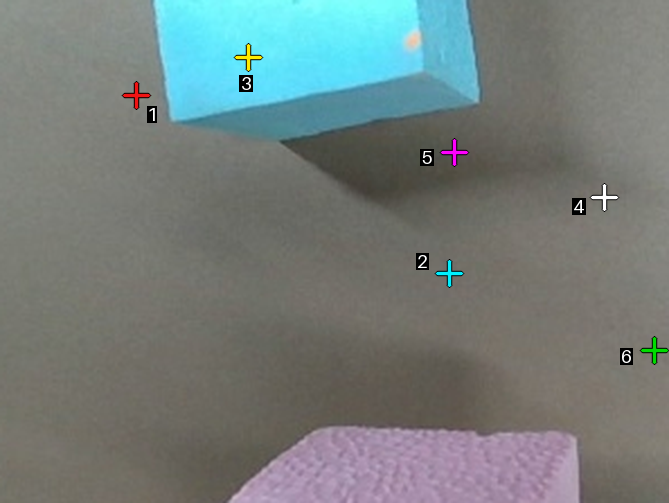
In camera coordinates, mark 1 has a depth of 276 millimeters.
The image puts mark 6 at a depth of 226 millimeters.
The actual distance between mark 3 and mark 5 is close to 70 millimeters.
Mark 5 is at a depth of 243 millimeters.
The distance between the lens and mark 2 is 245 millimeters.
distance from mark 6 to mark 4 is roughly 44 millimeters
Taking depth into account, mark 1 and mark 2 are 111 millimeters apart.
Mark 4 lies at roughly 229 millimeters from the camera.
